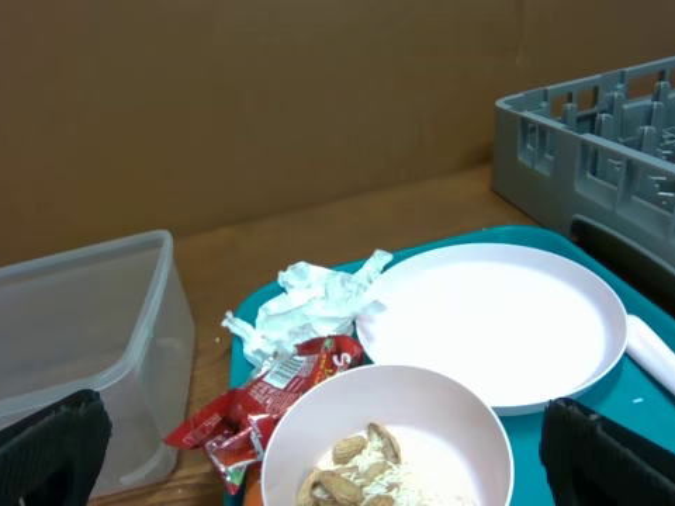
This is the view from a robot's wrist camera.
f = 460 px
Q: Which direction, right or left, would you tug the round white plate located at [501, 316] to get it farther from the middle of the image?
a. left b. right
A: b
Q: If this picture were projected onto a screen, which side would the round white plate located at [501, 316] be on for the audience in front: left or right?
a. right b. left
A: a
